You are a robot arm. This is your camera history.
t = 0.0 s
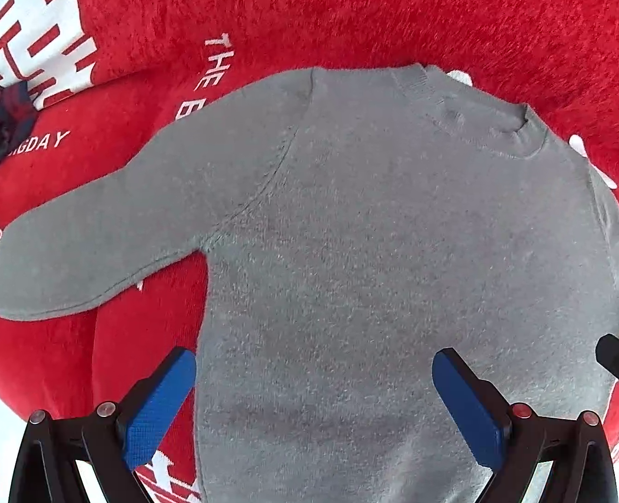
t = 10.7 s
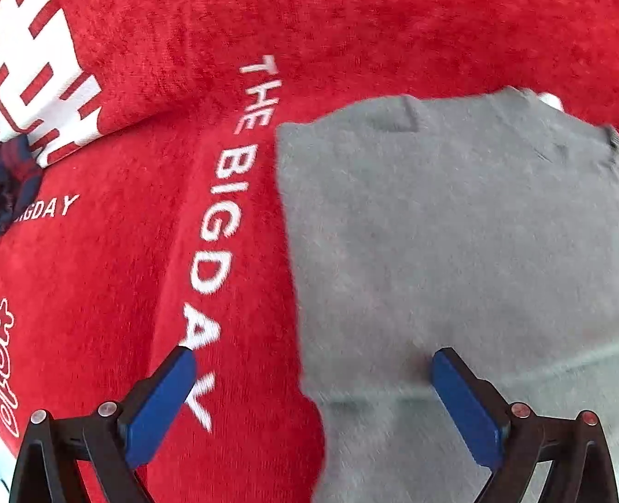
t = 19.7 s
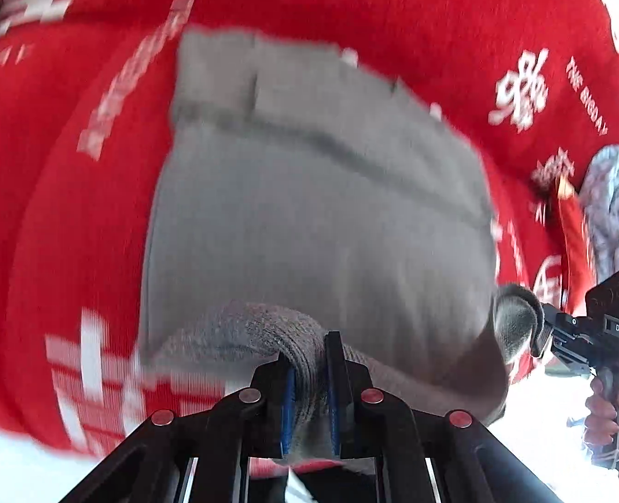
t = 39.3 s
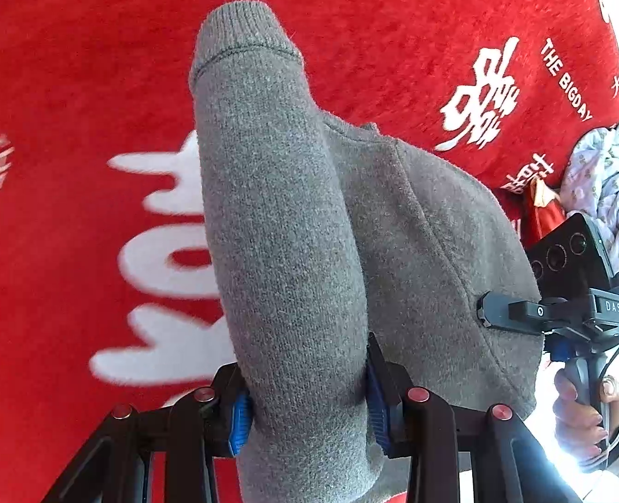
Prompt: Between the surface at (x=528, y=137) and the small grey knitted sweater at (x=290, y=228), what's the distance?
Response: 565 millimeters

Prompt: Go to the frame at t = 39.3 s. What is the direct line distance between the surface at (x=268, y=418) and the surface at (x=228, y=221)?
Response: 69 millimeters

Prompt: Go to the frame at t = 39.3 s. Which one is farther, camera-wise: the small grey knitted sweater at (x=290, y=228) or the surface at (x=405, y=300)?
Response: the surface at (x=405, y=300)

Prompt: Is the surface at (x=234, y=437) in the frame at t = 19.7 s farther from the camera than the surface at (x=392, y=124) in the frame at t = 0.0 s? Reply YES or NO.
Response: NO

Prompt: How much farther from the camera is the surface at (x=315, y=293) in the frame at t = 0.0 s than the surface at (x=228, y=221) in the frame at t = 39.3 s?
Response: 72 millimeters

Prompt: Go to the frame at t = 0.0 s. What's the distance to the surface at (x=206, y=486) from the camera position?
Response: 134 millimeters

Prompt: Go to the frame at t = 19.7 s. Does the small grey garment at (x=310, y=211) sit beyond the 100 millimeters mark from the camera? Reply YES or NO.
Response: YES

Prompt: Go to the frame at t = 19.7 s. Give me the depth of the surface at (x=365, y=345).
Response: 223 millimeters

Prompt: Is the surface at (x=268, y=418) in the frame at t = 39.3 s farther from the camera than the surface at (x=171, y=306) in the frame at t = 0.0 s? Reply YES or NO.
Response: NO

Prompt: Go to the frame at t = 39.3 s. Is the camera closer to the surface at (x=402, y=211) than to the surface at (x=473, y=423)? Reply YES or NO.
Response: NO

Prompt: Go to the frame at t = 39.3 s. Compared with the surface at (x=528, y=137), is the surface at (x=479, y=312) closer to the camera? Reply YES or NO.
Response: YES

